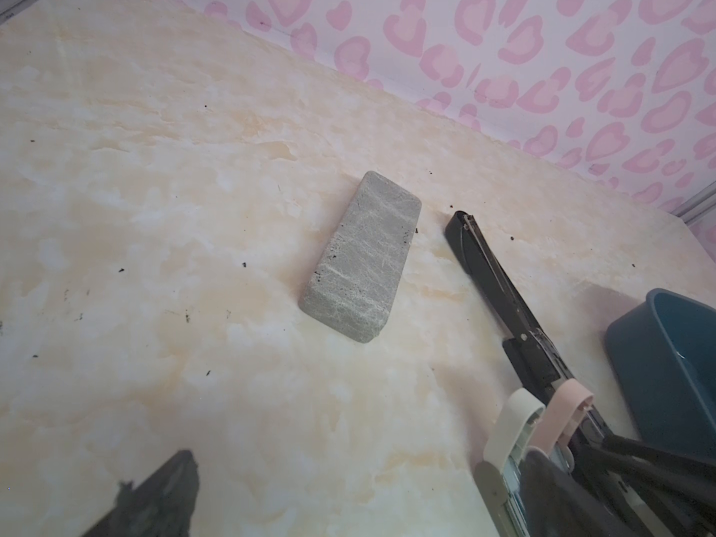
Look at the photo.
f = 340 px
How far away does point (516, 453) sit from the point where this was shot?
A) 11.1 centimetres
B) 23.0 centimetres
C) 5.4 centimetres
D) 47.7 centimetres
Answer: B
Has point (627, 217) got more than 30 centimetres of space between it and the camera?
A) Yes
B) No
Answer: A
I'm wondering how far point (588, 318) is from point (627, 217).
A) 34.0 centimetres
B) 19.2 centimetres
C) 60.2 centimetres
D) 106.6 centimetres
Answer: A
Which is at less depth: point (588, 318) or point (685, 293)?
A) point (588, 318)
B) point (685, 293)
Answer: A
